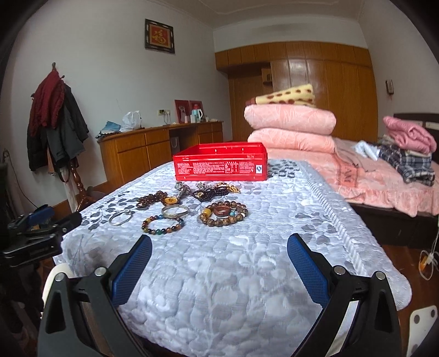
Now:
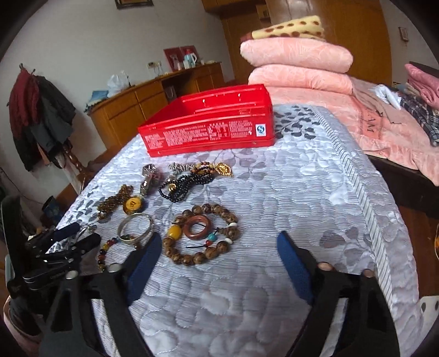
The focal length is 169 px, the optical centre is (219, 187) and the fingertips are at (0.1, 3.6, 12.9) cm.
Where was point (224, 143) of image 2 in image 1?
[233, 176]
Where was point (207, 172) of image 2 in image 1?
[224, 189]
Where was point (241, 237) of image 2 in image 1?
[249, 215]
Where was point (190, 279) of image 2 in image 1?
[220, 232]
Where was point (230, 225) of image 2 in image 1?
[243, 208]
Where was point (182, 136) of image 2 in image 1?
[206, 168]
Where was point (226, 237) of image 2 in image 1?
[241, 213]
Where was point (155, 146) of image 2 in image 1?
[184, 172]
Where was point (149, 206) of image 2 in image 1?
[183, 203]
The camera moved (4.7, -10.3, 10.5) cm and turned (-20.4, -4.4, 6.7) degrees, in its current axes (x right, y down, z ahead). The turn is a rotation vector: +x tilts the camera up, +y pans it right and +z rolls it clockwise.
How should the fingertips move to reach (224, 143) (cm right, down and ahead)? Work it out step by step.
In image 1: (233, 176)
Lens distortion: small
With the camera's turn undone = (233, 176) rotated by (20.4, 4.4, -6.7) degrees = (243, 108)
Disparity in y = 108 - 143 = -35 px
Pixels from centre = 108 - 187 = -79 px
Depth = (focal length · move down - pixels from centre · move ahead) / disparity = (169 · (-10.3) - (-79) · 10.5) / (-35) = (-1740.7 - (-829.5)) / (-35) = -911.2 / (-35) = 26.0 cm
Right of the camera = (x - centre x) · depth / focal length = (224 - 219) · 26.0 / 169 = 0.8 cm
Down from the camera = (y - centre y) · depth / focal length = (143 - 187) · 26.0 / 169 = -6.8 cm
Offset = (right, down, depth) - fingertips = (0.8, -6.8, 26.0) - (0.1, 3.6, 12.9) = (0.7, -10.4, 13.1) cm
Between the fingers? no
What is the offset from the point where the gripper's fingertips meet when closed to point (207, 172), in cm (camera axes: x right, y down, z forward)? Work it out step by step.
In image 1: (224, 189)
Lens distortion: small
With the camera's turn undone = (224, 189) rotated by (20.4, 4.4, -6.7) degrees = (234, 125)
Disparity in y = 125 - 172 = -47 px
Pixels from centre = 125 - 187 = -62 px
Depth = (focal length · move down - pixels from centre · move ahead) / disparity = (169 · (-10.3) - (-62) · 10.5) / (-47) = (-1740.7 - (-651)) / (-47) = -1089.7 / (-47) = 23.2 cm
Right of the camera = (x - centre x) · depth / focal length = (207 - 219) · 23.2 / 169 = -1.6 cm
Down from the camera = (y - centre y) · depth / focal length = (172 - 187) · 23.2 / 169 = -2.1 cm
Offset = (right, down, depth) - fingertips = (-1.6, -2.1, 23.2) - (0.1, 3.6, 12.9) = (-1.7, -5.7, 10.3) cm
Between the fingers? no
